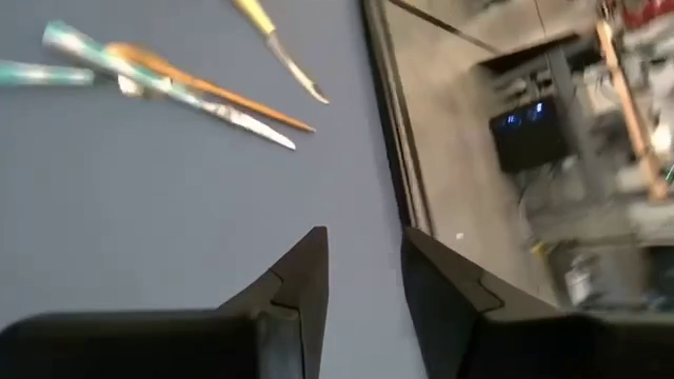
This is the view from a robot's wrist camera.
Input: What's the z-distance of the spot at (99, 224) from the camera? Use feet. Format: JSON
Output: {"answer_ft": 0.8}
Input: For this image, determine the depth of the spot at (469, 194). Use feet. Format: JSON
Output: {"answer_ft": 7.6}
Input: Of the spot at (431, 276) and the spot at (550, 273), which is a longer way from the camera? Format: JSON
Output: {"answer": "spot at (550, 273)"}
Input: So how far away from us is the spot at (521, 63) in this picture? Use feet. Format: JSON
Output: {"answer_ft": 9.4}
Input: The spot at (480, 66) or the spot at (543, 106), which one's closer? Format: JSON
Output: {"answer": "spot at (543, 106)"}
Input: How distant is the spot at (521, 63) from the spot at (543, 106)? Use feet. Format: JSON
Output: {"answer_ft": 1.8}
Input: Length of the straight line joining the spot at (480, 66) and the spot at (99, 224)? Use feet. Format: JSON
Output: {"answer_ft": 10.7}
